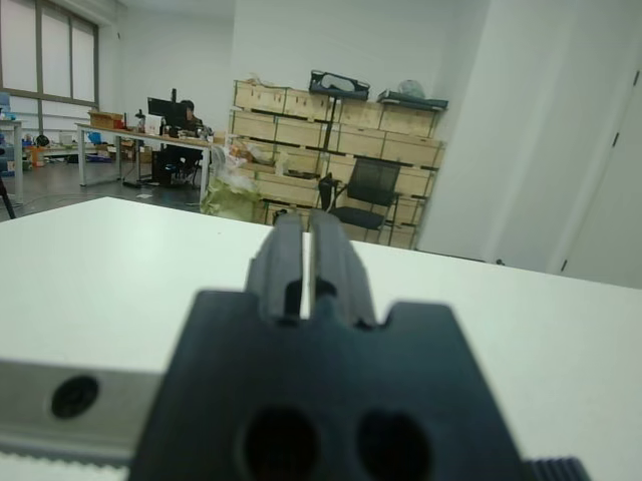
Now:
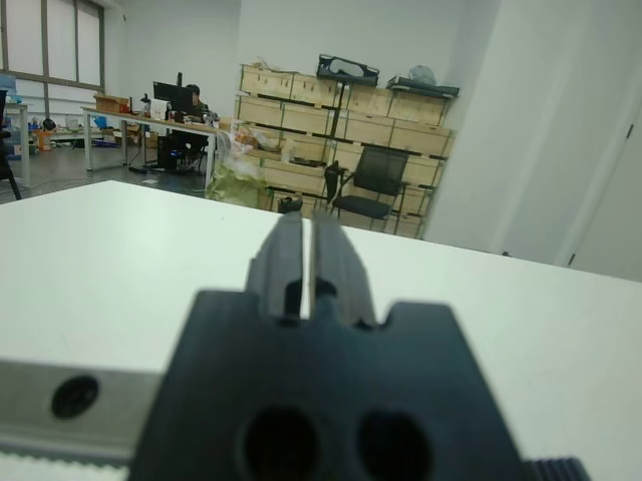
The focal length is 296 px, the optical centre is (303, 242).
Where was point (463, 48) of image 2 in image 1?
[451, 63]
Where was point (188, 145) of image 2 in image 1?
[182, 160]
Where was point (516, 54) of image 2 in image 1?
[501, 68]
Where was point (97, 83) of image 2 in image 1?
[91, 99]
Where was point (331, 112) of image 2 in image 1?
[324, 126]
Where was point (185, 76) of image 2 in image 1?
[179, 92]
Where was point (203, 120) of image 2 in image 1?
[197, 135]
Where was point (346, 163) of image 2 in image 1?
[339, 175]
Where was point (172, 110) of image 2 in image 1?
[166, 125]
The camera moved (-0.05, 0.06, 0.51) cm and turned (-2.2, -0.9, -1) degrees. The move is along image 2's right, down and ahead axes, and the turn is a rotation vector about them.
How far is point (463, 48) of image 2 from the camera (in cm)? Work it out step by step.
Same point in image 1: (451, 63)
Lens distortion: small
With the camera's turn undone = (451, 63) rotated by (2.2, 0.9, 1) degrees = (464, 48)
Disparity in x = 464 - 463 = 1 px, too small to triangulate
Depth by eye ≈ 233.1 cm
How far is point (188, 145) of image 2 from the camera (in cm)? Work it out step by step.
Same point in image 1: (182, 160)
Lens distortion: small
With the camera's turn undone = (182, 160) rotated by (2.2, 0.9, 1) degrees = (188, 146)
Disparity in y = 146 - 145 = 1 px, too small to triangulate
Depth by eye ≈ 342.1 cm
